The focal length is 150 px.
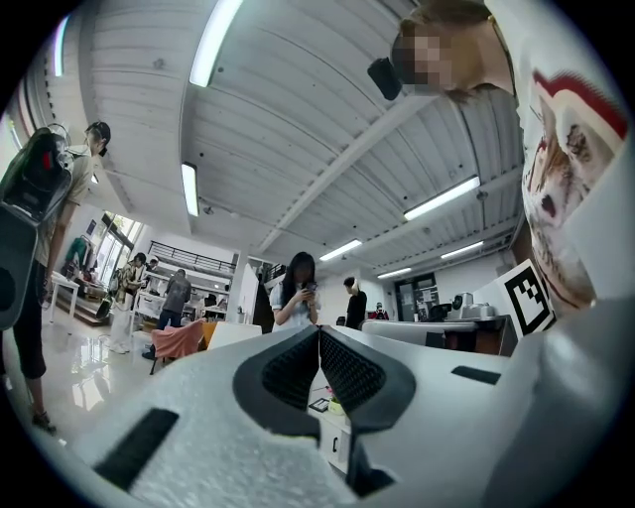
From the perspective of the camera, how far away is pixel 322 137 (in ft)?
4.989

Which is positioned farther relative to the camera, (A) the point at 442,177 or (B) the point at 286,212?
(B) the point at 286,212

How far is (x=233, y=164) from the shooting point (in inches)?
71.12

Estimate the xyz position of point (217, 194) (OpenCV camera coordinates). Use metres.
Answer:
(-1.807, -1.064, 2.338)

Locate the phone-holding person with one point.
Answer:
[297,291]

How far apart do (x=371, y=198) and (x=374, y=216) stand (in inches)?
20.44

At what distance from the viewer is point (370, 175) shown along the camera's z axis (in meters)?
1.965

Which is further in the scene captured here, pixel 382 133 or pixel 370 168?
pixel 370 168

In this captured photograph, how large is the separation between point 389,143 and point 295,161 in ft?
4.079

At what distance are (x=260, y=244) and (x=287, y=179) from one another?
8.063ft

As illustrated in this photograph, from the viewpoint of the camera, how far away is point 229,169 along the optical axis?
1.877 metres

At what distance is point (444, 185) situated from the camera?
6.228ft

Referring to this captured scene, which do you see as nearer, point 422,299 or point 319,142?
point 319,142

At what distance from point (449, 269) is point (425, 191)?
171.30 inches

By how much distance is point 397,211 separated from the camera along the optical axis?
263.5cm

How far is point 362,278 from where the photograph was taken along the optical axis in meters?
5.093

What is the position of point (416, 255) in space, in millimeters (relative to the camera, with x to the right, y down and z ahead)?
(3242, 81, 4342)

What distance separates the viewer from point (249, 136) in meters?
1.462
